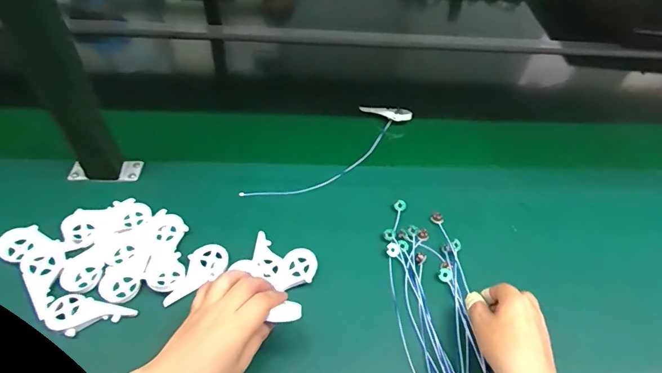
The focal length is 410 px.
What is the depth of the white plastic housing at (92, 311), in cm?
46.7
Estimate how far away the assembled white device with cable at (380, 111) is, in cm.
69.6
